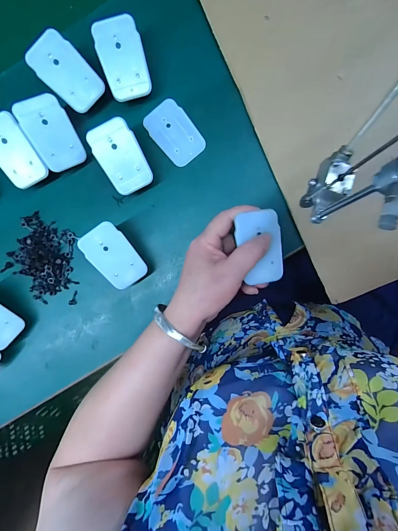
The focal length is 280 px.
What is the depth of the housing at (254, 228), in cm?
27.7
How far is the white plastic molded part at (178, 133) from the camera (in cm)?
32.1
